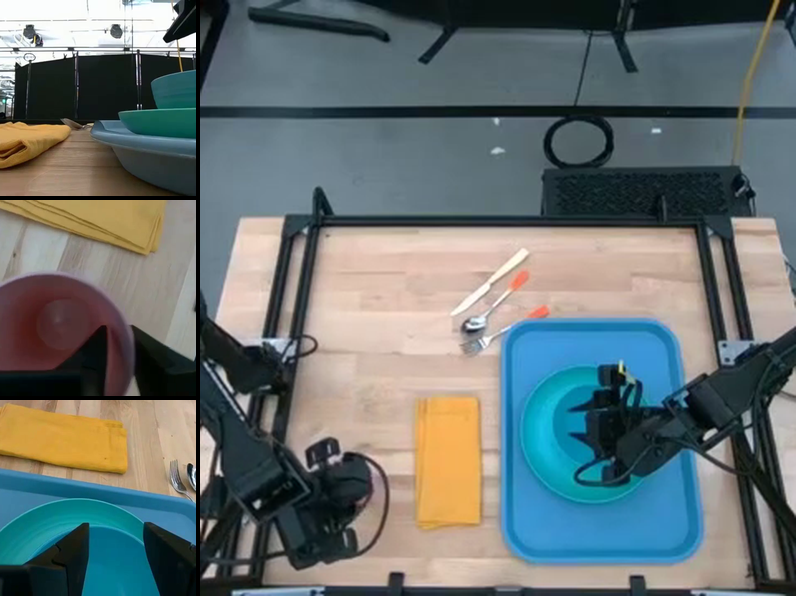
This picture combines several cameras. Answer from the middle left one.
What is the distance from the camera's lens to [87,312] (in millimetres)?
158

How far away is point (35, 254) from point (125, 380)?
14.9cm

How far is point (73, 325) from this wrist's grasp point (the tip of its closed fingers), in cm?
5.9

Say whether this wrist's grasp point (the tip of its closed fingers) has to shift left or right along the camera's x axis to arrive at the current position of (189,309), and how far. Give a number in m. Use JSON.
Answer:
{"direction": "right", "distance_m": 0.094}

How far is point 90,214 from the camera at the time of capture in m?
0.18

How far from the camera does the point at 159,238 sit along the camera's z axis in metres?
0.19

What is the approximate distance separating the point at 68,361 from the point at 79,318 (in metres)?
0.10

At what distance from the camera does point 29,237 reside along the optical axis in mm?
178

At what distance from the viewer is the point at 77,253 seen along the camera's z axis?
18.5cm

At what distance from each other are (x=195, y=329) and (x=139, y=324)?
0.07 m

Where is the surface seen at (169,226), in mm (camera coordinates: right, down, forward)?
(80, -80, 198)

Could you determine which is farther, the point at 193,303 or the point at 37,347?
the point at 193,303

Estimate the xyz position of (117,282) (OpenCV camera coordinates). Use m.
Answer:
(0.021, -0.017, 0.190)

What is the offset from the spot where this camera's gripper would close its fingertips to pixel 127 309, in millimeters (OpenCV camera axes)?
(22, -8, 83)

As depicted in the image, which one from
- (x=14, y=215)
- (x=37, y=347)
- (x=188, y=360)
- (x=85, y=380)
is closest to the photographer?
(x=85, y=380)

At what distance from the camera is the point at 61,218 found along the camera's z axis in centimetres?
17.5

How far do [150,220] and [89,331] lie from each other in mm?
128

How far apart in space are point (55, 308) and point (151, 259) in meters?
0.12

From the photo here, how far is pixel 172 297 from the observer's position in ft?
0.65

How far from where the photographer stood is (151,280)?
0.20 metres

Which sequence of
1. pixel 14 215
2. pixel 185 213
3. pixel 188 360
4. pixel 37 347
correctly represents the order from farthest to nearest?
pixel 185 213, pixel 14 215, pixel 37 347, pixel 188 360

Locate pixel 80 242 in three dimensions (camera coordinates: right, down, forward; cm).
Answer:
(-1.8, -5.8, 18.5)

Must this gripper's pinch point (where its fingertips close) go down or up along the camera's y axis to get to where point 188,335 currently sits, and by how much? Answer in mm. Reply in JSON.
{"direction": "down", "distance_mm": 23}

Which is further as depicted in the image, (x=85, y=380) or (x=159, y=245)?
(x=159, y=245)

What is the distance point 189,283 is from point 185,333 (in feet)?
0.19

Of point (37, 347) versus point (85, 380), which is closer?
point (85, 380)

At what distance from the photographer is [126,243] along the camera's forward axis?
0.604 feet
